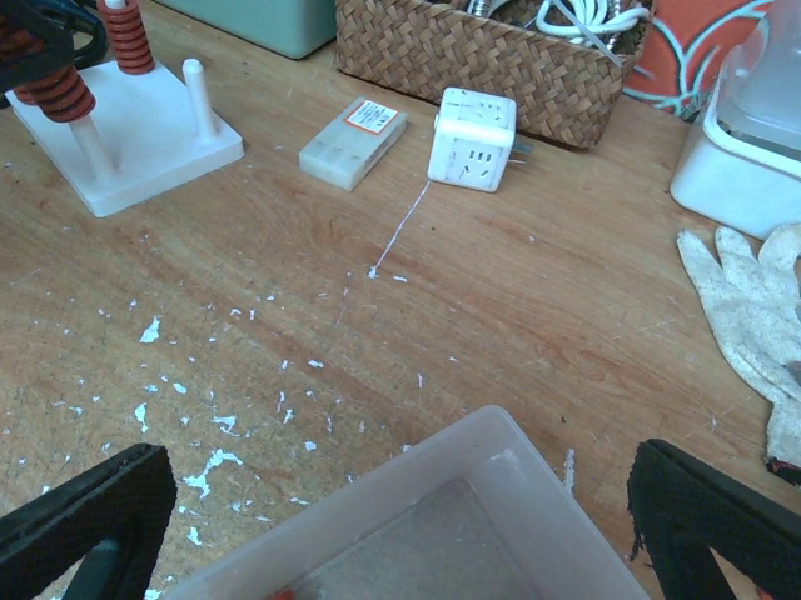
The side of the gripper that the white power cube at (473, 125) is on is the right.
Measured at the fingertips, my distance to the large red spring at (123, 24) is 44 centimetres.
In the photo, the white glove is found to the right of the gripper.
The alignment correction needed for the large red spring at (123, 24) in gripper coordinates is 22 centimetres to the left and 9 centimetres up.
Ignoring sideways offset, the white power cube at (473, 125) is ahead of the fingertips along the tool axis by 30 centimetres.
